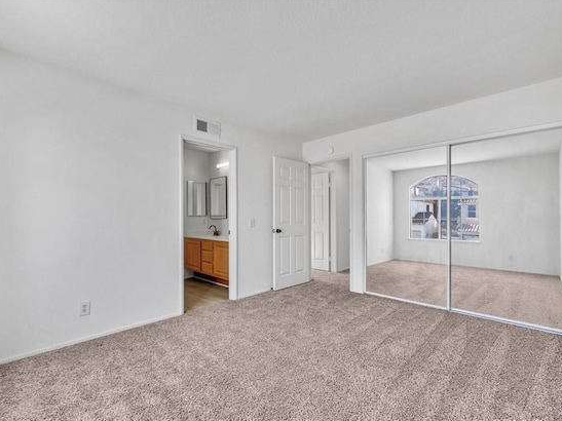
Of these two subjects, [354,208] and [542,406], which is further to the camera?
[354,208]

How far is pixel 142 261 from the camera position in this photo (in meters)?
3.05

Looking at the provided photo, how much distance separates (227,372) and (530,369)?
7.27 feet

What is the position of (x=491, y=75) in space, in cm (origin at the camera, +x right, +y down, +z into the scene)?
(193, -124, 274)

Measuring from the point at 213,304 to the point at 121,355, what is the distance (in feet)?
4.81

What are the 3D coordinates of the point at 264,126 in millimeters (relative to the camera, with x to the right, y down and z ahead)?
(-237, -1192, 4211)

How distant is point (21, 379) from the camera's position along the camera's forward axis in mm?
2034

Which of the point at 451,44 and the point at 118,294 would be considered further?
the point at 118,294

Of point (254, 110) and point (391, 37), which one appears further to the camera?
point (254, 110)

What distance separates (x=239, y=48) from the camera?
2.26 metres

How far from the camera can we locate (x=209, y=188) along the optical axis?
19.0ft

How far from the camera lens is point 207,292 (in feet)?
14.5

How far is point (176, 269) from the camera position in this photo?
10.9 ft

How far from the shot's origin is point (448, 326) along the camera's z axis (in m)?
3.01

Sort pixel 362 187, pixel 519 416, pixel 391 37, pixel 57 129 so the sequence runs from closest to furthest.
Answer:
pixel 519 416, pixel 391 37, pixel 57 129, pixel 362 187

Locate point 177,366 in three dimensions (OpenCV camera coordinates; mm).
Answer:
(-792, 1187, 2216)

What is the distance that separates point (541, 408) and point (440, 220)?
7.36 feet

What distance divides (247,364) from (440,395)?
1.32 meters

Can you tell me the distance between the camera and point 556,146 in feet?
9.66

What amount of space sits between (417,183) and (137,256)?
3520 mm

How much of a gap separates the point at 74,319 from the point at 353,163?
12.5ft

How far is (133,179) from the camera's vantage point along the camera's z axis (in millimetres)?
2987

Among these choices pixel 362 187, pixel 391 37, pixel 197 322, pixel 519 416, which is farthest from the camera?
pixel 362 187
